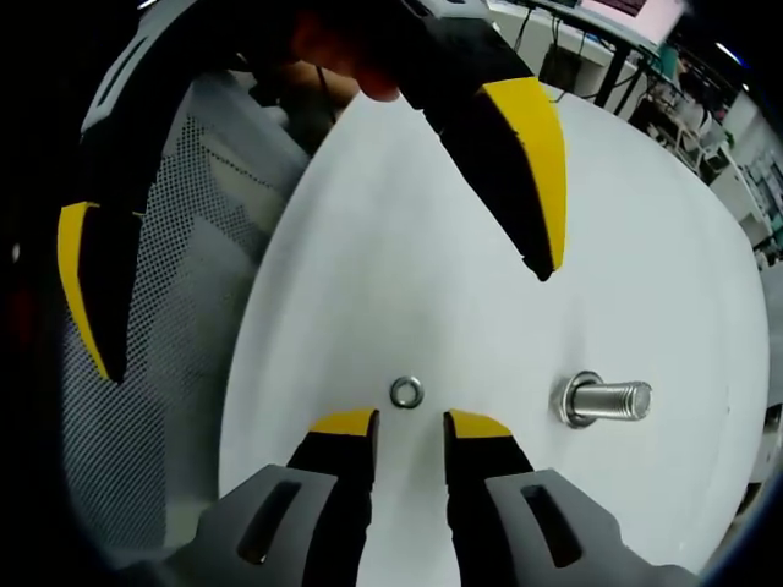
A straight line from the silver bolt located at (585, 400) to the small metal washer located at (406, 382) would be 0.104 m long.
The silver bolt located at (585, 400) appears at a camera distance of 0.108 m.
The breadth of the small metal washer located at (406, 382) is about 0.020 m.
